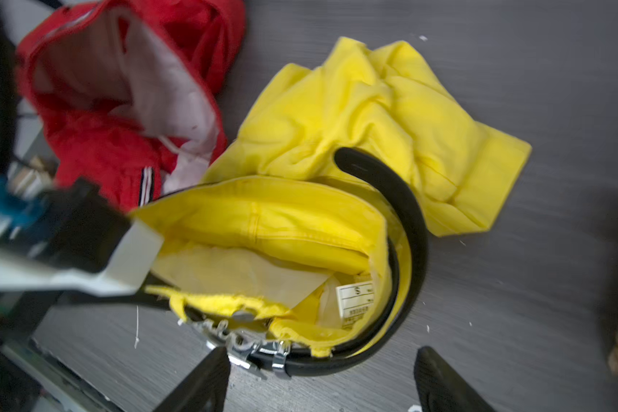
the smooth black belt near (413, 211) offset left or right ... 3 inches to the right
